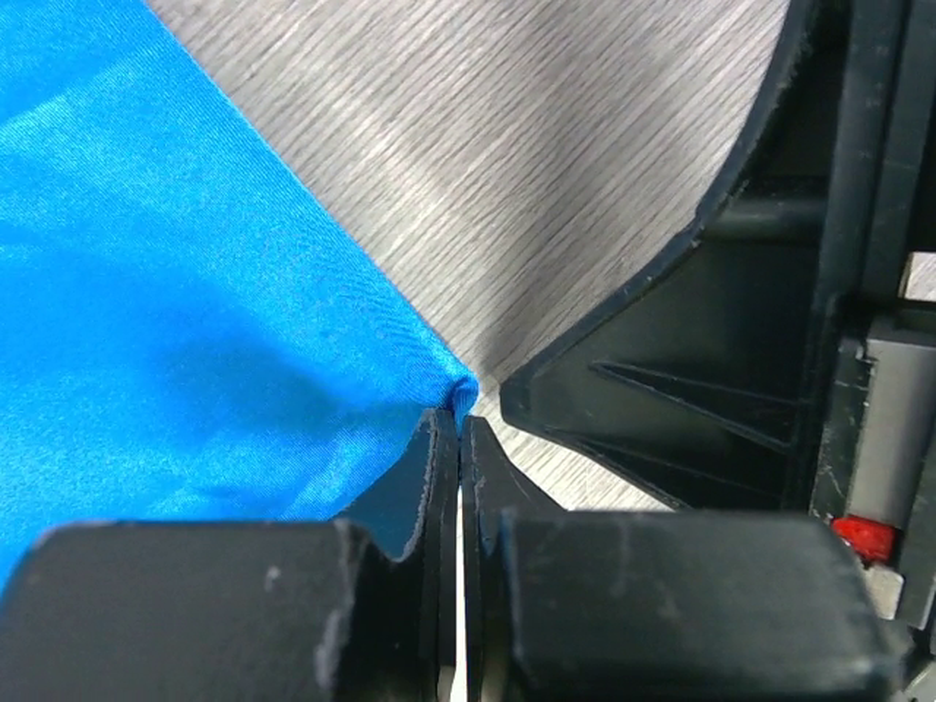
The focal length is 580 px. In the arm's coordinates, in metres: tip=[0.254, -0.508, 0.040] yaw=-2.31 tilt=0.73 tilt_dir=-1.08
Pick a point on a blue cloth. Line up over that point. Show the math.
Blue cloth: pixel (212, 359)
Going straight down, the gripper lands at: (445, 412)
Gap right in the image: about -0.059 m
Gap up in the image: about 0.017 m
Image right, in the arm's axes = (cos(yaw), sin(yaw)) = (cos(-2.31), sin(-2.31)) = (-0.674, -0.739)
Image up, in the arm's axes = (-sin(yaw), cos(yaw)) = (0.739, -0.674)
Move = gap right * image right + gap up * image up = -0.059 * (-0.674, -0.739) + 0.017 * (0.739, -0.674) = (0.052, 0.032) m
Target = tip + move = (0.254, -0.508) + (0.052, 0.032) = (0.306, -0.476) m
Distance to move = sqrt(0.052^2 + 0.032^2) = 0.061 m
Lined up before moving (within 0.02 m)? 0.061 >= 0.02, so no
